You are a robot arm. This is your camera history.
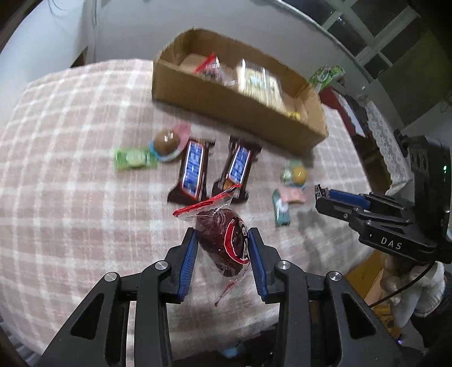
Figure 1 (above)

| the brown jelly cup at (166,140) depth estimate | 17.1 cm. |
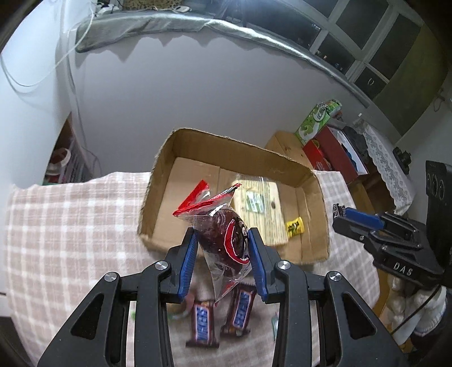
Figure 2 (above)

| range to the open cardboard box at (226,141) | 26.1 cm. |
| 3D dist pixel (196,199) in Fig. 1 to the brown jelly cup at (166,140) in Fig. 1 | 6.9 cm. |
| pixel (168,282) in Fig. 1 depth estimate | 6.9 cm. |
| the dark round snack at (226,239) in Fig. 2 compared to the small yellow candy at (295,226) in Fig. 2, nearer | The dark round snack. |
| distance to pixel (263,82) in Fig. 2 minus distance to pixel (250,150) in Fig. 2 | 31.1 cm. |
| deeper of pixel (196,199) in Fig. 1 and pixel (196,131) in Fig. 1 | Pixel (196,131) in Fig. 1. |
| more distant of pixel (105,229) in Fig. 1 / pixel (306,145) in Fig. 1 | Pixel (306,145) in Fig. 1. |
